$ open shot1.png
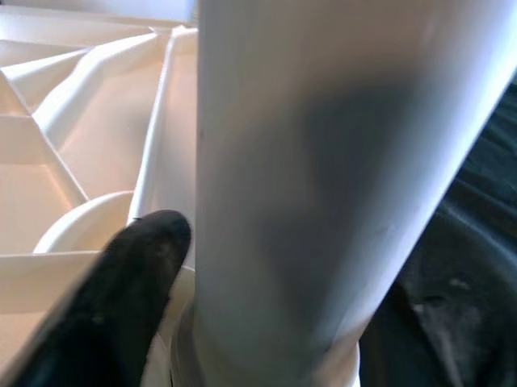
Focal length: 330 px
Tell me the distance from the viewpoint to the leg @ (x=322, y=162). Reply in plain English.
Looking through the camera, the leg @ (x=322, y=162) is about 1.9 inches away.
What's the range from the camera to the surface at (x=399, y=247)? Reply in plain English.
The range from the camera to the surface at (x=399, y=247) is 2.1 inches.
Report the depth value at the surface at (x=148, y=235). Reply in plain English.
From where the picture was taken, the surface at (x=148, y=235) is about 2.9 inches away.
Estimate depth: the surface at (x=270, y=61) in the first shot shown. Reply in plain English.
The camera is separated from the surface at (x=270, y=61) in the first shot shown by 1.8 inches.
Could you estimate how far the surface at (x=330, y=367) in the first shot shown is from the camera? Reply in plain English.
The camera's distance to the surface at (x=330, y=367) in the first shot shown comes out to 2.7 inches.
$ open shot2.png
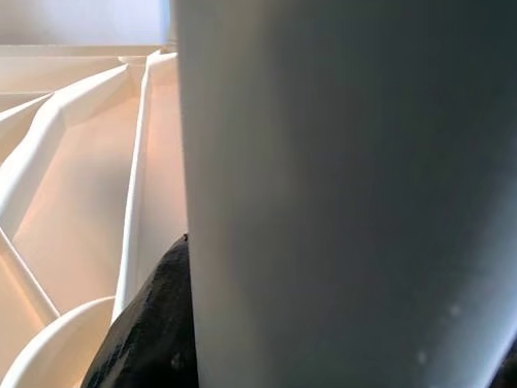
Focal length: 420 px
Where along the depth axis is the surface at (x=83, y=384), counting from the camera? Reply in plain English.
The camera sees the surface at (x=83, y=384) at a depth of 2.4 inches.
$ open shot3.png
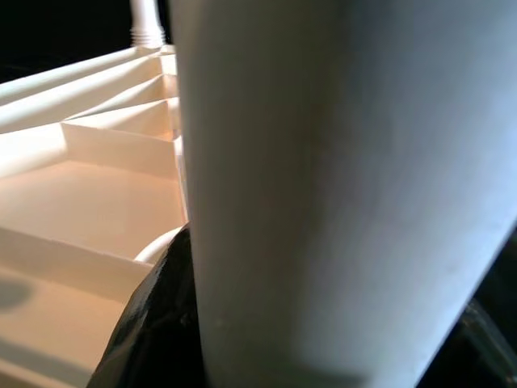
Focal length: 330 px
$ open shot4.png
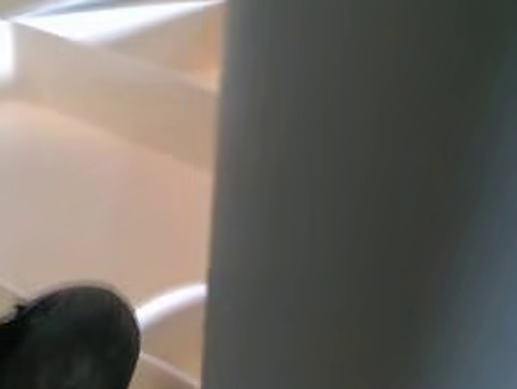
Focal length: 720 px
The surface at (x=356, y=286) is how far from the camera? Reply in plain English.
The estimated depth of the surface at (x=356, y=286) from the camera is 2.1 inches.
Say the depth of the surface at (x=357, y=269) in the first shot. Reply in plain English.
From the lens, the surface at (x=357, y=269) in the first shot is about 2.1 inches away.
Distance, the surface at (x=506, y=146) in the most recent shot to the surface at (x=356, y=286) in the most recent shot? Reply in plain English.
The straight-line distance between the surface at (x=506, y=146) in the most recent shot and the surface at (x=356, y=286) in the most recent shot is 0.6 inches.
